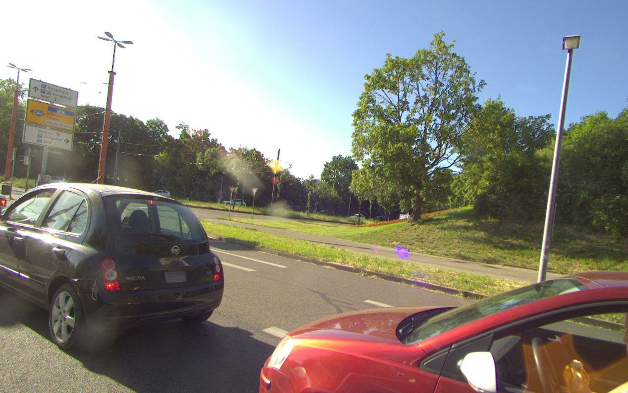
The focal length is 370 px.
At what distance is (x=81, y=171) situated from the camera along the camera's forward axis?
67.5 m

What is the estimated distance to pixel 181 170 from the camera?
7083cm

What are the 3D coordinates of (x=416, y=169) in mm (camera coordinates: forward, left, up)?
(19302, -5364, 1344)

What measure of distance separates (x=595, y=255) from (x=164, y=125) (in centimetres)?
7462

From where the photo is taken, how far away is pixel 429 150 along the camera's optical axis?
1938 cm

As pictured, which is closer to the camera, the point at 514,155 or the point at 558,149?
the point at 558,149

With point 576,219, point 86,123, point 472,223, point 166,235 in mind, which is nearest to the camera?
point 166,235

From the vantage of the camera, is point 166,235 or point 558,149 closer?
point 166,235

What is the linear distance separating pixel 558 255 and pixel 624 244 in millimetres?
3121

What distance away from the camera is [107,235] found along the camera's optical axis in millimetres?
3555

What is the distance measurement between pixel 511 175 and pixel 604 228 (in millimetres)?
5100

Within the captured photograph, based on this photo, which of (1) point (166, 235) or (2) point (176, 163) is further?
(2) point (176, 163)

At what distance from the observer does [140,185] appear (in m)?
69.9

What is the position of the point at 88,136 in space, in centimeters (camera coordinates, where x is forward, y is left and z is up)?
(6317, 3734, 943)

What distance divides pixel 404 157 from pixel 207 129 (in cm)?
6443

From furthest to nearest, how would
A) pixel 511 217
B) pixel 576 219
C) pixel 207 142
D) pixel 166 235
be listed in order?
1. pixel 207 142
2. pixel 511 217
3. pixel 576 219
4. pixel 166 235

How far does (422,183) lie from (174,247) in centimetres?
1812

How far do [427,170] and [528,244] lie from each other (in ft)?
20.2

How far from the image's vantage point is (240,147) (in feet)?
154

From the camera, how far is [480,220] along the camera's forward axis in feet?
69.6

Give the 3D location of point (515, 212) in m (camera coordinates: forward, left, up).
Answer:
(20.15, -11.09, -0.86)

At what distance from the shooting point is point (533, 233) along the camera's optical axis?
1812 centimetres

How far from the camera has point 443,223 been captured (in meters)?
22.3
